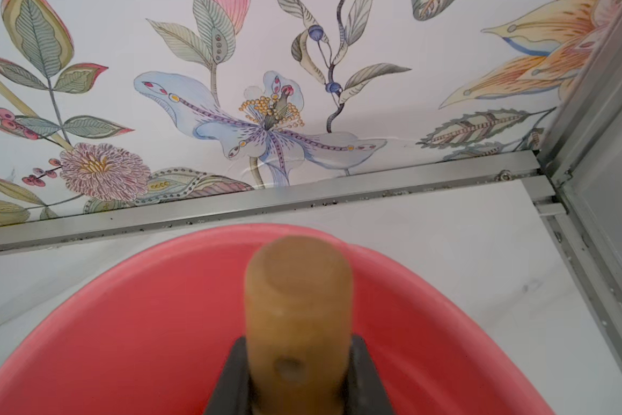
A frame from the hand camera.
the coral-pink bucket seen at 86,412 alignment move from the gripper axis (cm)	8.9 to the left, then 7.1 down
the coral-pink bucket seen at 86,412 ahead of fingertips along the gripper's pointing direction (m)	0.028
